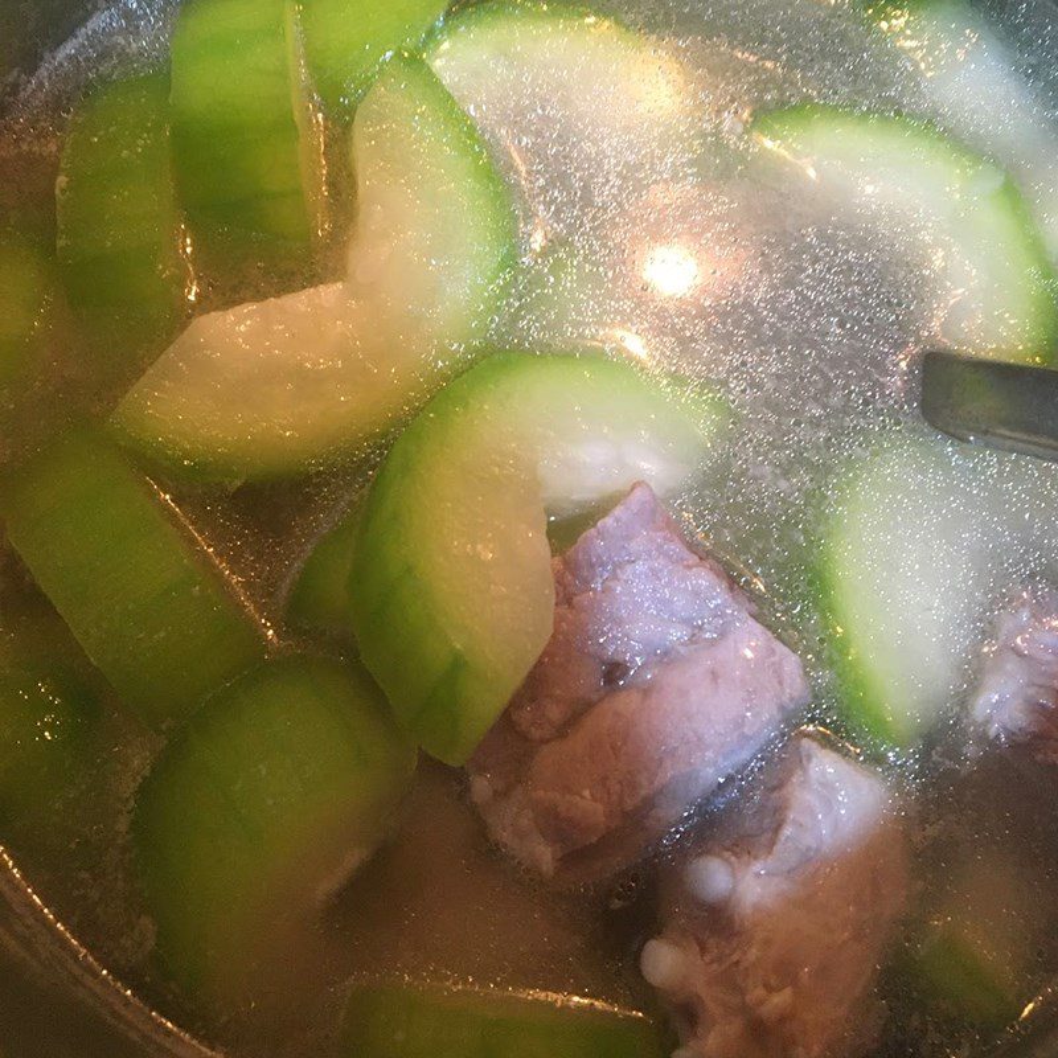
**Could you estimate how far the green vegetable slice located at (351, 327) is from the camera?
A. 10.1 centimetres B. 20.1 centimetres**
B

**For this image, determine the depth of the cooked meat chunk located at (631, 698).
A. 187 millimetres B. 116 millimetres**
A

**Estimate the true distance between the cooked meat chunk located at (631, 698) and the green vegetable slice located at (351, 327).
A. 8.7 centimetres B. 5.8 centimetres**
B

